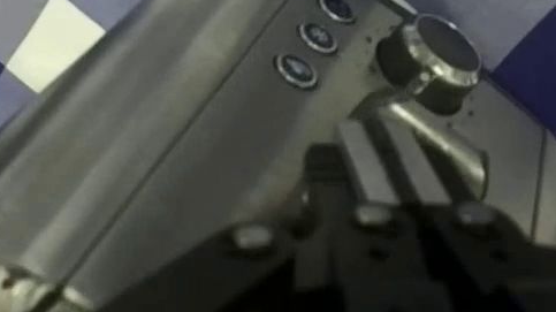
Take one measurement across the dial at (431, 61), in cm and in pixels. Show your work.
Actual size ~ 2.5 cm
Opposite edges: (391, 33), (473, 90)
Size in the image = sqrt((473 - 391)**2 + (90 - 33)**2) = 100 px
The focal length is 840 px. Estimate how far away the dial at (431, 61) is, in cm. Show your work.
Distance from the camera = focal length * actual size / size in the image = 840 * 2.5 / 100 = 21.0 cm
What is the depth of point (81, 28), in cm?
31.6
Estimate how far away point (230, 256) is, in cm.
11.6
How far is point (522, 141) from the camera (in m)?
0.229
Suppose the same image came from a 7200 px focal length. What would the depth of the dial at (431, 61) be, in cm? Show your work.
Distance from the camera = focal length * actual size / size in the image = 7200 * 2.5 / 100 = 180.0 cm
